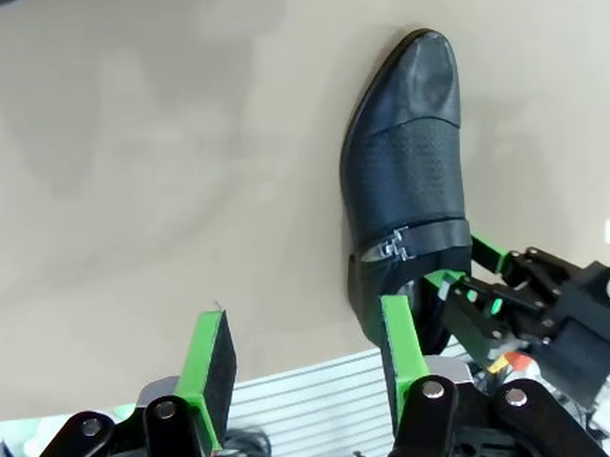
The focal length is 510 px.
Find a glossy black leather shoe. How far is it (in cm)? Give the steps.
Pixel: (402, 188)
Edge pixels: (394, 50), (412, 310)
Span in the image = sqrt((412 - 394)**2 + (310 - 50)**2) = 261 px
True span ~ 20.2 cm
Distance from the camera = focal length * true span / span in the image = 510 * 20.2 / 261 = 39.5 cm
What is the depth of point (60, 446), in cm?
8.8
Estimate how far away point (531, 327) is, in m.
0.319
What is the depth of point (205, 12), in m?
0.337
